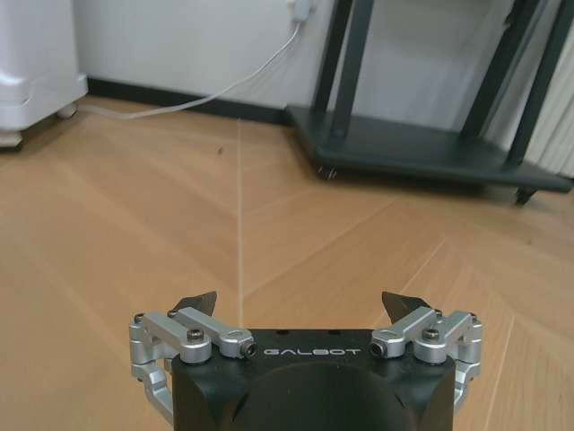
Estimate the true distance between point [59, 311] and point [355, 119].
A) 93.6cm B) 202.2cm C) 436.8cm
A)
How far does the camera sit from point [53, 105]?
A) 169.9cm B) 68.8cm C) 267.1cm D) 108.1cm
B)
Compare the depth of point [355, 119] and point [317, 280]. Which is farther?
A) point [317, 280] B) point [355, 119]
B)
